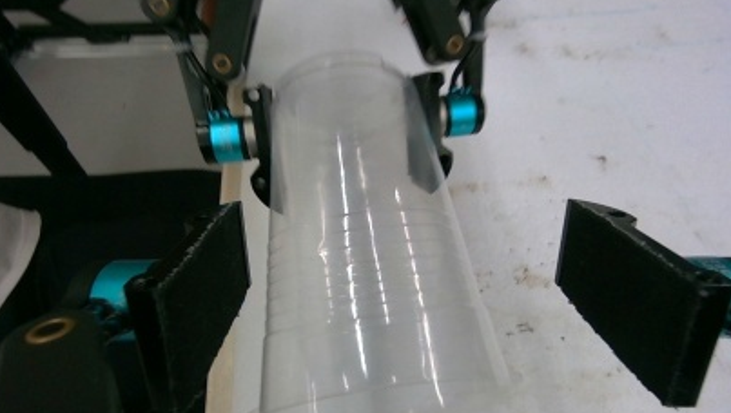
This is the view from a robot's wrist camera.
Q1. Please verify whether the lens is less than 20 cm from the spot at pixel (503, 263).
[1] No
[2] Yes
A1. [1]

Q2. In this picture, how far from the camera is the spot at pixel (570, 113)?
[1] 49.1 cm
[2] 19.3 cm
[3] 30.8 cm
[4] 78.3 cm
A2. [3]

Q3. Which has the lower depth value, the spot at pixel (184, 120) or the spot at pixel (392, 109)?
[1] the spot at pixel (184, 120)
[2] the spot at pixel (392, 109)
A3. [2]

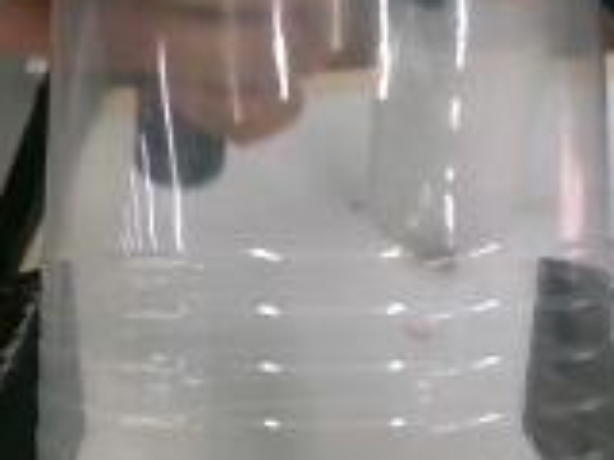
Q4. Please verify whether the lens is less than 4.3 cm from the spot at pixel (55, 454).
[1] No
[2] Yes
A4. [1]

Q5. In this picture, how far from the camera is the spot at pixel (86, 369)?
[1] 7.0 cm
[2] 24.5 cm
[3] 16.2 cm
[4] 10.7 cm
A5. [4]

